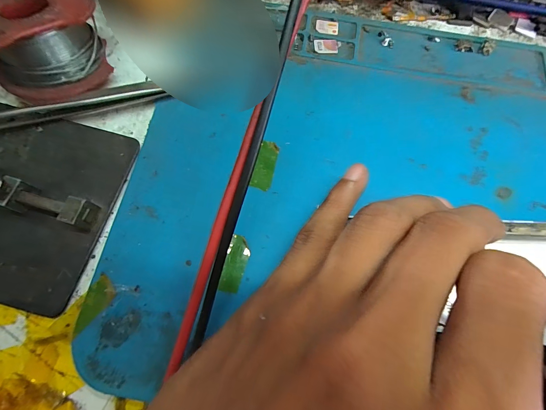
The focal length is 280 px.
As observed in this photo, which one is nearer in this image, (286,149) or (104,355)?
(104,355)

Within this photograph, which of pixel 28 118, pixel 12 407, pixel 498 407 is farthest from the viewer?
pixel 28 118

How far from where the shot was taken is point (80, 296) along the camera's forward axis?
0.357 ft

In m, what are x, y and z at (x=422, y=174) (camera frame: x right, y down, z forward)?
(0.070, -0.014, 0.132)

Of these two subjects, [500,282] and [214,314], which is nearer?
[500,282]

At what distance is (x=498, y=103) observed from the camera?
0.14 meters

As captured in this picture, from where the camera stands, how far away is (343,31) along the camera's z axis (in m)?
0.16

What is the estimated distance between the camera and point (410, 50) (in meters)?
0.15

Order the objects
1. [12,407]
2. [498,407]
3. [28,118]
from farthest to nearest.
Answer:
[28,118] > [12,407] > [498,407]

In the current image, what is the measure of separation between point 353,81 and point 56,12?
0.441 feet

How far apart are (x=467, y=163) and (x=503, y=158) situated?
0.059 ft

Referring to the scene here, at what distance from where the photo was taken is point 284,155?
132 mm

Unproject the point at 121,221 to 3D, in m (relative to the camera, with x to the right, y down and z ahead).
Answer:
(-0.064, 0.007, 0.120)

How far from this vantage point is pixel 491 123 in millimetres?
141

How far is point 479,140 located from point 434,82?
37mm

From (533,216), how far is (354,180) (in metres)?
0.09

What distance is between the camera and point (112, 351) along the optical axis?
10.4cm

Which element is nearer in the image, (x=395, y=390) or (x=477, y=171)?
(x=395, y=390)

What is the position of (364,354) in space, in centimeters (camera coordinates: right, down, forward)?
(1.8, 3.0, 5.7)

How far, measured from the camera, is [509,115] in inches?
5.64

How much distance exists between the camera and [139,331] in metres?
0.11

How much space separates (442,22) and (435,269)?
0.542ft

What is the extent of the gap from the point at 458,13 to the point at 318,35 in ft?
0.27
